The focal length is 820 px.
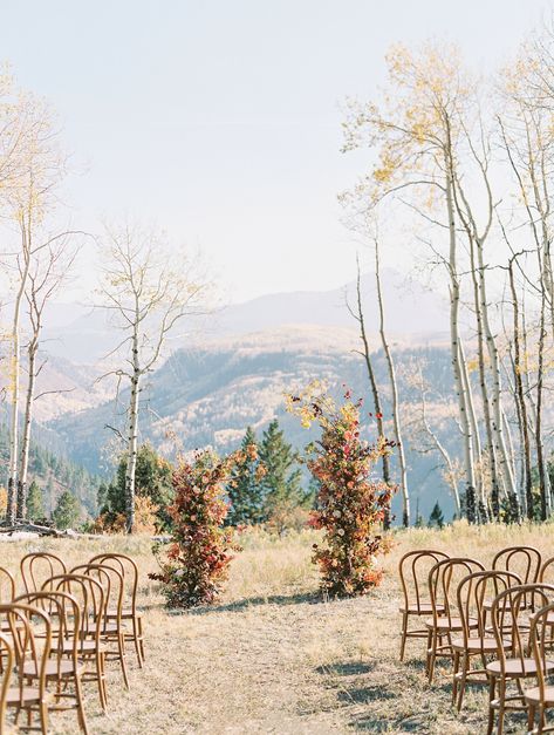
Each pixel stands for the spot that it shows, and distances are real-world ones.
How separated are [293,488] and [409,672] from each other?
59065 mm

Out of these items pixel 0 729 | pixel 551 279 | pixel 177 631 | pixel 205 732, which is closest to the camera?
pixel 0 729

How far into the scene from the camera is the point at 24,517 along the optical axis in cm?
2481

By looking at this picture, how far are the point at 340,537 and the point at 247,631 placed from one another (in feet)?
8.91

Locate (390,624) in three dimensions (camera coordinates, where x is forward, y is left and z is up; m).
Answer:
(10.13, -1.41, -3.18)

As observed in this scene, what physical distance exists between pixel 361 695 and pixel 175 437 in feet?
31.2

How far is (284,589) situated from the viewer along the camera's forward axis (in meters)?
13.3

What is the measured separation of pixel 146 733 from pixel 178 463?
6631 mm

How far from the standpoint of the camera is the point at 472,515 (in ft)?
62.2

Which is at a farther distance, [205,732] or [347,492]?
[347,492]

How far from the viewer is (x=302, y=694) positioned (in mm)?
7344

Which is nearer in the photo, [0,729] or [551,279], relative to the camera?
[0,729]

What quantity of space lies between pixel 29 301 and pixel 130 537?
8.13 meters

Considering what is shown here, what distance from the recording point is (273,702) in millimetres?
7145

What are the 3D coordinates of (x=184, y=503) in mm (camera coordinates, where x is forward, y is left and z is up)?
(12523, 1416, -2079)

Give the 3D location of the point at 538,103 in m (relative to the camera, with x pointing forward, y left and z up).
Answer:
(16.34, -5.22, 5.26)

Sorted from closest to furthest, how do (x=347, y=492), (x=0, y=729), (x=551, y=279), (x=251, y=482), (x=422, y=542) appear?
(x=0, y=729) < (x=347, y=492) < (x=422, y=542) < (x=551, y=279) < (x=251, y=482)

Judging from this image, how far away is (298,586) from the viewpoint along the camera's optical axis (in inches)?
530

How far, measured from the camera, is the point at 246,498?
2361 inches

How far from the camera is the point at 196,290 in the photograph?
26.9 metres

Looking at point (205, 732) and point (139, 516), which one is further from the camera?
point (139, 516)

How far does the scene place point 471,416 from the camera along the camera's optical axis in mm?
19688

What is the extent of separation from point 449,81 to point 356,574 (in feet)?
38.5
